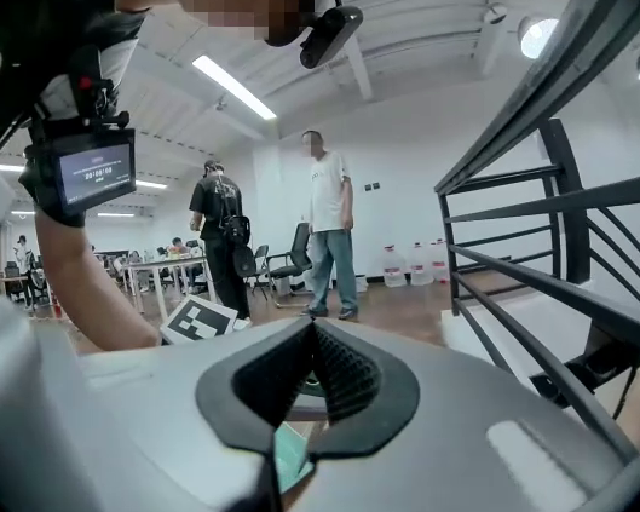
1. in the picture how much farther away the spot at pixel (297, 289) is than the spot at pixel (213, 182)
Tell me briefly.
It's 1.43 metres farther away.
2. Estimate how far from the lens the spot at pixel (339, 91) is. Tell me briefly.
2.00 metres or so.
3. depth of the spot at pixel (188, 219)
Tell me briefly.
3.53 metres or so.
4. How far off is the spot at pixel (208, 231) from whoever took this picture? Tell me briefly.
Its depth is about 1.30 metres.
